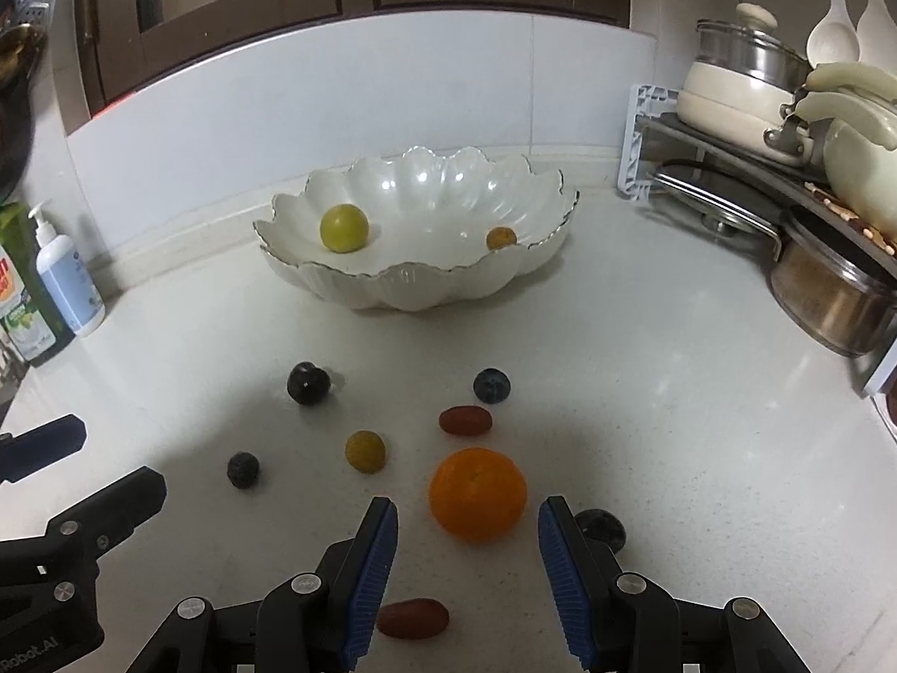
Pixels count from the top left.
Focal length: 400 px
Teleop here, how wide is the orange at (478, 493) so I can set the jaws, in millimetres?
Around 44 millimetres
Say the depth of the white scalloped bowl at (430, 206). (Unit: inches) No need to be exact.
Around 16 inches
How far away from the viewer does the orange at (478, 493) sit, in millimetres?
Around 173 millimetres
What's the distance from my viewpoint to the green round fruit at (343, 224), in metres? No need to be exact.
Around 0.34 metres
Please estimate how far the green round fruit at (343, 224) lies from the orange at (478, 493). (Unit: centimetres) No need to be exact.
Around 29 centimetres
